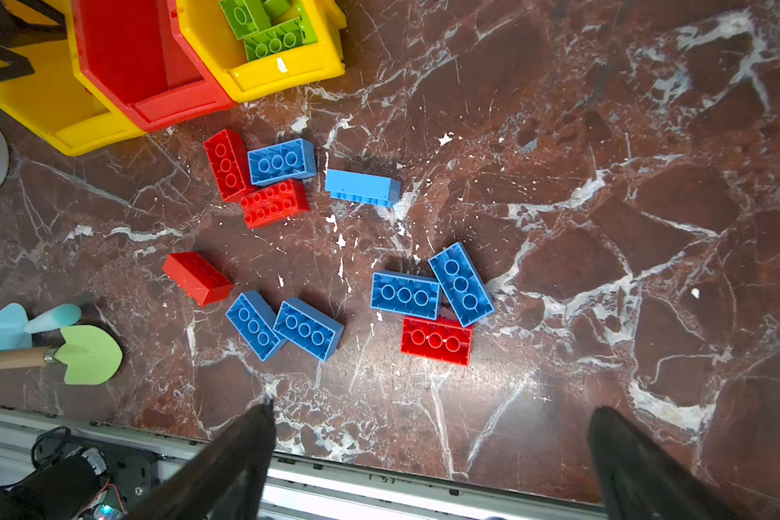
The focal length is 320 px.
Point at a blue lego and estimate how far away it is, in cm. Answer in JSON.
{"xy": [402, 293], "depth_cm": 30.0}
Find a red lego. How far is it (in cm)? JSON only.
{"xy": [437, 340], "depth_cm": 29.4}
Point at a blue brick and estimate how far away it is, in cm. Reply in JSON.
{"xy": [453, 267], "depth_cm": 29.0}
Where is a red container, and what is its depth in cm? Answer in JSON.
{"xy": [142, 65], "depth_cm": 34.8}
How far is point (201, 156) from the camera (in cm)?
37.0
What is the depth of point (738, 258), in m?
0.253
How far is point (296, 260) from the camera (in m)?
0.346
